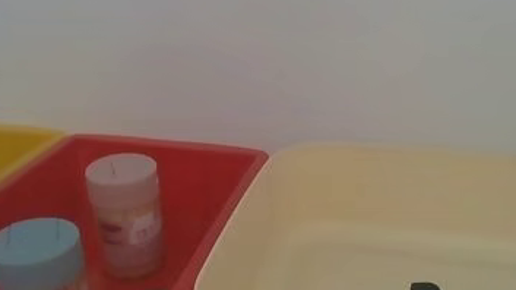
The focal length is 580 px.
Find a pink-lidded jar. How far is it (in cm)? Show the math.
Position in the image: (123, 188)
Edges: (119, 154), (133, 277)
Apparent size = √((133 - 119)² + (277 - 154)²) = 124 px
Real size ≈ 9.0 cm
Depth = focal length × real size / apparent size = 580 × 9.0 / 124 = 42.1 cm
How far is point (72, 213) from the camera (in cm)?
49.2
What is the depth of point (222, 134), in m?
0.559
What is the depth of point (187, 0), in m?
0.514
